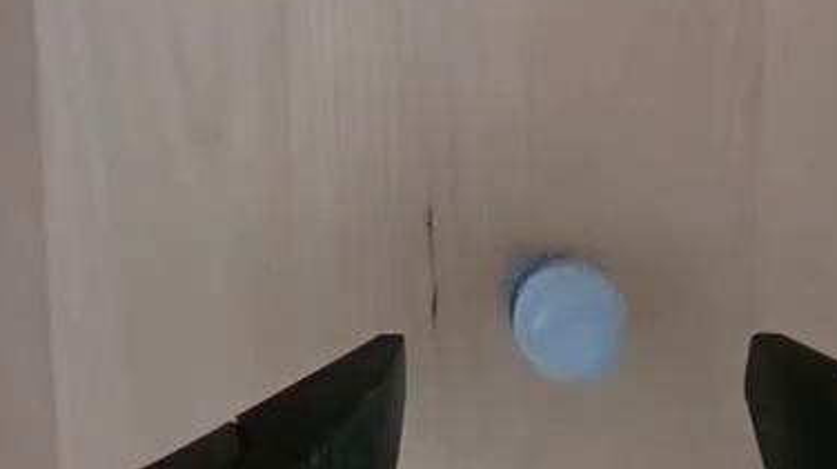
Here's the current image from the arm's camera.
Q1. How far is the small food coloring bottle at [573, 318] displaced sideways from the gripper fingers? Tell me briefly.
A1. Something like 0.2 centimetres left.

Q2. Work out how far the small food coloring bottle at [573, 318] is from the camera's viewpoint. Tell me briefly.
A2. About 11.1 centimetres.

